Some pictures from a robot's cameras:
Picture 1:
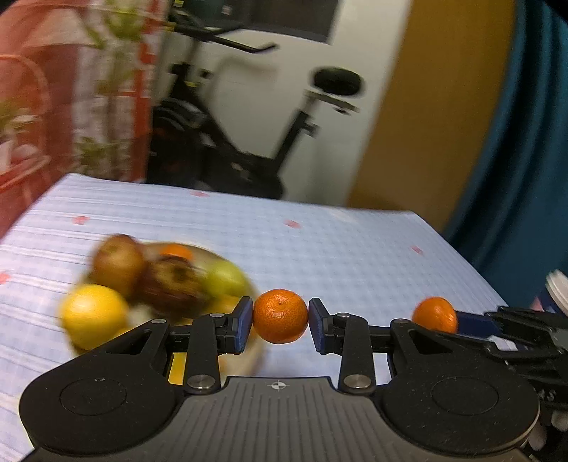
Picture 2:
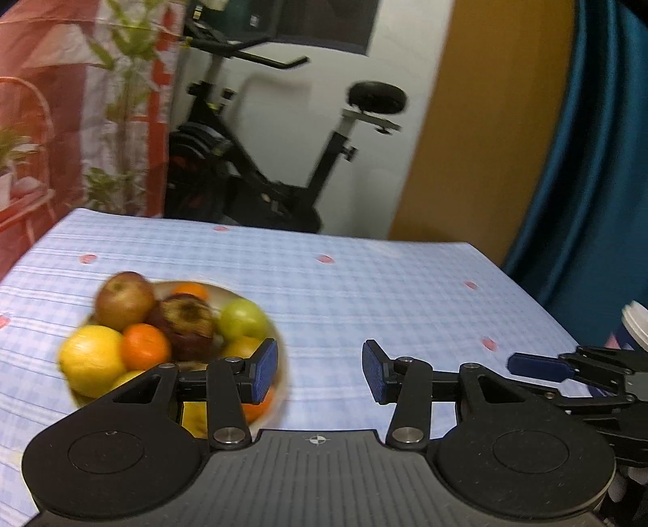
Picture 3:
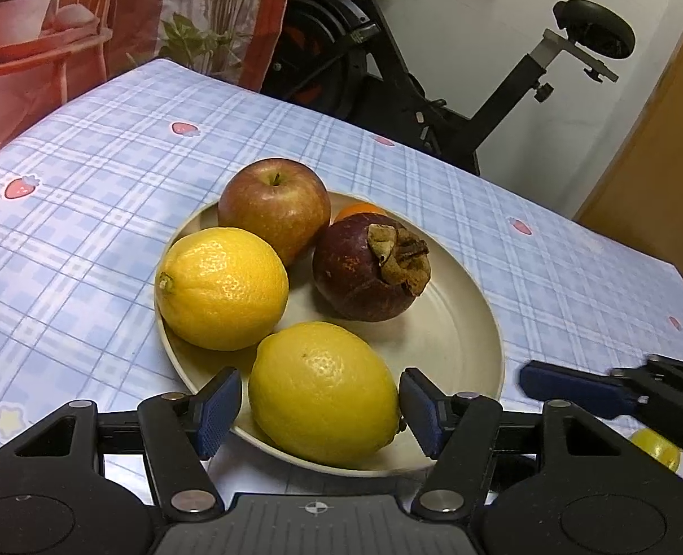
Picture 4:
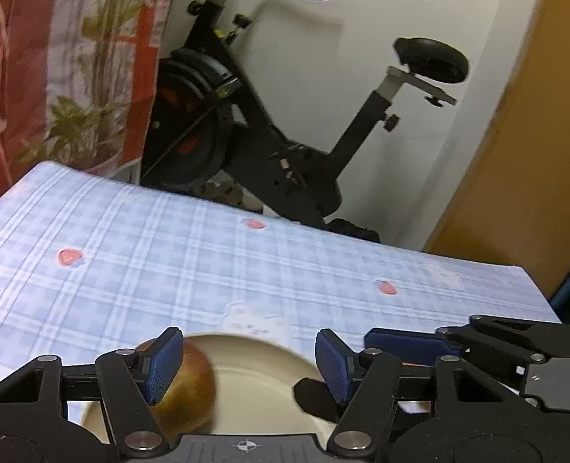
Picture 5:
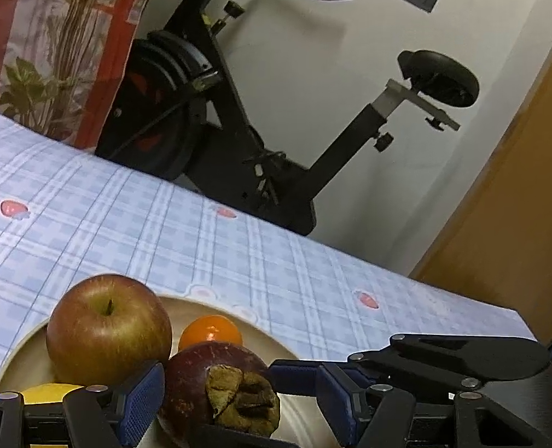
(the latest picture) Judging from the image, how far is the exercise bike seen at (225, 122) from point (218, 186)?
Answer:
About 0.19 metres, straight-line.
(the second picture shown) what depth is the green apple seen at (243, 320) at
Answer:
Roughly 0.24 metres.
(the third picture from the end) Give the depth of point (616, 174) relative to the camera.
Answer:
About 0.58 metres from the camera.
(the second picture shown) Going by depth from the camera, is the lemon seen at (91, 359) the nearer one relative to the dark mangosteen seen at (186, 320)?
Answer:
Yes.
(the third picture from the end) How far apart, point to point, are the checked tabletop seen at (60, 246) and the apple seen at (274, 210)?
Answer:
Somewhere around 0.14 metres.
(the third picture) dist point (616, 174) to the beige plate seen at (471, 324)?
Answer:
Best guess: 0.55 metres.
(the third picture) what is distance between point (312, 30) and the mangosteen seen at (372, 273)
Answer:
Straight line: 1.11 metres.
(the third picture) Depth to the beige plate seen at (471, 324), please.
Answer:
Looks like 0.25 metres.
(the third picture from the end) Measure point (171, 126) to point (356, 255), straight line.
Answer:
Estimated: 0.25 metres.
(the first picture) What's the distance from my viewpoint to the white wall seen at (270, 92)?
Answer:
1.18 metres from the camera.
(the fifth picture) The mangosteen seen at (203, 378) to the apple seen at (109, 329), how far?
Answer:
Straight line: 0.04 metres.
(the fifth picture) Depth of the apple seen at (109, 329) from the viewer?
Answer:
The depth is 0.16 metres.
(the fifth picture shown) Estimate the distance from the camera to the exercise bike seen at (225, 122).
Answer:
The depth is 1.10 metres.
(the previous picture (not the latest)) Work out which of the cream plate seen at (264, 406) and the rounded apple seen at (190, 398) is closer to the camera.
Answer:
The rounded apple is nearer.
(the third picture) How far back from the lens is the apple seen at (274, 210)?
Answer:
About 0.21 metres from the camera.
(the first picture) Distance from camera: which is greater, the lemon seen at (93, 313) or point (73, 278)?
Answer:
Point (73, 278) is further.
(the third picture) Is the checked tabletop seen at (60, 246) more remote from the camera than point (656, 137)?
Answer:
No.
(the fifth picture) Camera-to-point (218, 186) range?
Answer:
Around 1.18 metres.
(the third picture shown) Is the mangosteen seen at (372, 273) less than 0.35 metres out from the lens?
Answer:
Yes.
